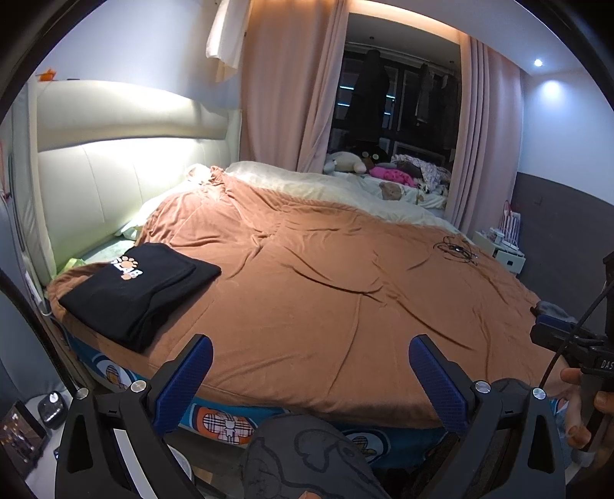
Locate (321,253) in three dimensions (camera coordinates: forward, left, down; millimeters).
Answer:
(744, -39, -33)

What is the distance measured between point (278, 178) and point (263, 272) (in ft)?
2.880

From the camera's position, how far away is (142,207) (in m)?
0.719

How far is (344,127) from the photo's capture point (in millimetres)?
2030

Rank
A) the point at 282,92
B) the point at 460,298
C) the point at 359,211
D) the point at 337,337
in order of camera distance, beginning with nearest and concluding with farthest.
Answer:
the point at 337,337 → the point at 460,298 → the point at 359,211 → the point at 282,92

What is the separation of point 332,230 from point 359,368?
0.703 metres

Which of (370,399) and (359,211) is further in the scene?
(359,211)

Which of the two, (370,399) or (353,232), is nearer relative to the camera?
(370,399)

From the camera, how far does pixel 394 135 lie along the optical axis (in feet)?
7.498

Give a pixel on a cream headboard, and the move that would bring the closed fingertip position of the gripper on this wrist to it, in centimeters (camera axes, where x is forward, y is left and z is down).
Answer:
[115,173], offset (44.8, 68.4, -35.5)

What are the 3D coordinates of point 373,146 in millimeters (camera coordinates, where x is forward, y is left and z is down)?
(2105, -645, -1182)

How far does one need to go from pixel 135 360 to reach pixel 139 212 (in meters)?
0.661

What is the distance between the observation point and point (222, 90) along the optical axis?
4.330 ft

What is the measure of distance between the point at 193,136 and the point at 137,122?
19.25 inches

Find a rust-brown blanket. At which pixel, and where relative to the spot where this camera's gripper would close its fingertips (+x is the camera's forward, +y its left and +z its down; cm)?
(345, 276), offset (48.8, -9.8, 0.0)

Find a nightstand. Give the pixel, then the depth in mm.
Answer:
(503, 250), 1296 mm

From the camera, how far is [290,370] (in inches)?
12.75

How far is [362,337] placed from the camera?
1.344ft

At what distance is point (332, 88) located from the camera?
134.8 centimetres

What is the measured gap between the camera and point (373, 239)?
92.8 cm
